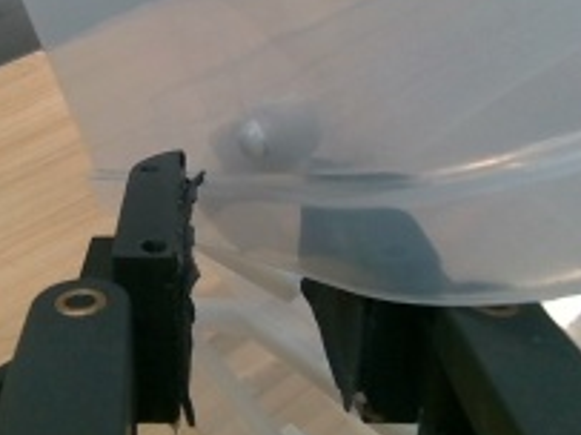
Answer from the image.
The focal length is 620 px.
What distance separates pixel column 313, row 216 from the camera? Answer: 8.5 centimeters.
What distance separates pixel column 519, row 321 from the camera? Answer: 7.5 centimeters.
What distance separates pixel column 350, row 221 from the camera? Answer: 8.2 centimeters.
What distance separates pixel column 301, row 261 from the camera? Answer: 9.2 centimeters.
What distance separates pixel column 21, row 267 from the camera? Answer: 31.7 centimeters.
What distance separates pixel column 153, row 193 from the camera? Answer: 9.3 centimeters.
